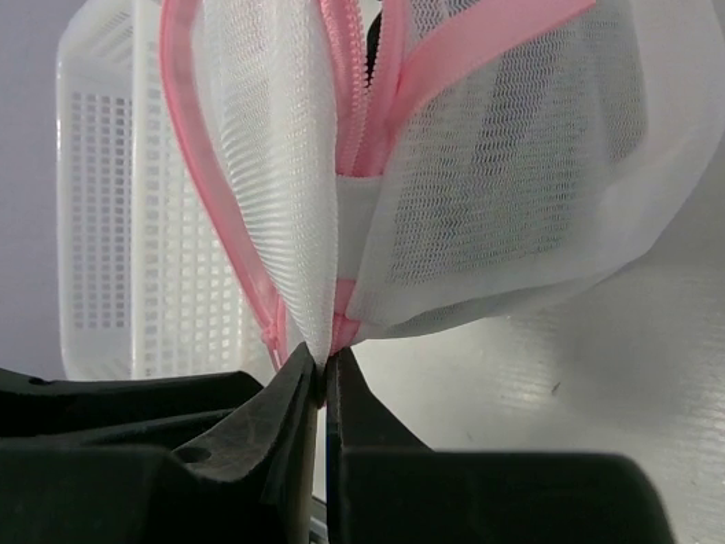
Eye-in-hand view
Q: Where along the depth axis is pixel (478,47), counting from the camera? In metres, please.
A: 0.110 metres
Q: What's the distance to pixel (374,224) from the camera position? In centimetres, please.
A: 12.3 centimetres
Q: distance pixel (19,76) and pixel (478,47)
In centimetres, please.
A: 69.2 centimetres
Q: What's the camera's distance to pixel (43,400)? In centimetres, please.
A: 18.2 centimetres
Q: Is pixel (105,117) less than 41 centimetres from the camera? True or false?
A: false
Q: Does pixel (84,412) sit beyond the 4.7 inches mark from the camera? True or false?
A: true
